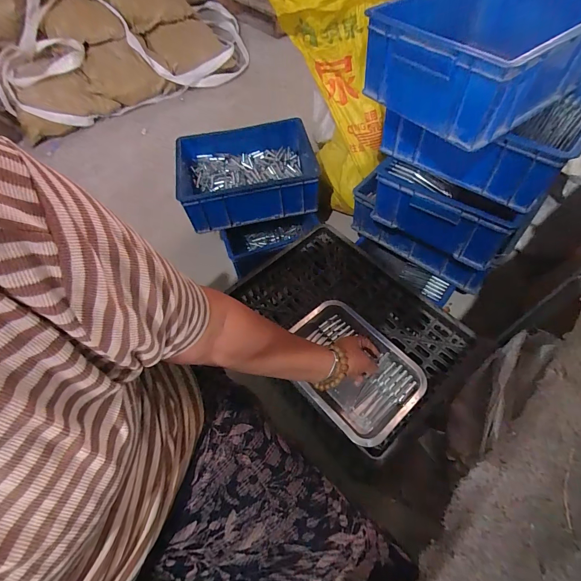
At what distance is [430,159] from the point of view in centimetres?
65.5

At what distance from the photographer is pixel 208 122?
5.986ft

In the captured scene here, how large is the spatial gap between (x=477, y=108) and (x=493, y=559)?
1.721 ft

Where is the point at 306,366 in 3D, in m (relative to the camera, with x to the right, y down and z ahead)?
(0.025, 0.112, 0.487)

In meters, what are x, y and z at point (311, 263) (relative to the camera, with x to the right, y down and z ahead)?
(0.055, -0.068, 0.821)

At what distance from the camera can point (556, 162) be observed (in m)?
0.499

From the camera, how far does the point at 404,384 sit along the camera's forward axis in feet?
2.017

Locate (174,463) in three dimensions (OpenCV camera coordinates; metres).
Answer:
(-0.128, 0.191, 0.370)

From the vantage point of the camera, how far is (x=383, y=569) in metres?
0.353

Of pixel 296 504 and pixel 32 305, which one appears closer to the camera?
pixel 32 305

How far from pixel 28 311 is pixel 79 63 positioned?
240.6 cm

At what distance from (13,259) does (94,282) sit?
4.4 cm

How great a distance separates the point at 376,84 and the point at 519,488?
0.604 metres

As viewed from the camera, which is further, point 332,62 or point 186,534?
point 332,62

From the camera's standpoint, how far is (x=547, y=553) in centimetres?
23.3

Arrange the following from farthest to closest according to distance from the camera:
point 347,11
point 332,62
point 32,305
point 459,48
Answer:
1. point 332,62
2. point 347,11
3. point 459,48
4. point 32,305

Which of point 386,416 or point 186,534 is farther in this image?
point 386,416

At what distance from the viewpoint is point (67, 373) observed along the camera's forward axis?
228 mm

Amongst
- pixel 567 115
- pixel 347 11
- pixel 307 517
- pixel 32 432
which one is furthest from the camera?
pixel 347 11

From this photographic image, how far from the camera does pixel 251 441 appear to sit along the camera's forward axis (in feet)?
1.402

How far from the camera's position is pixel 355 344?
582 mm

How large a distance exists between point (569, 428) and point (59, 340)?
1.296 feet

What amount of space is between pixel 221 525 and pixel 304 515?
94mm
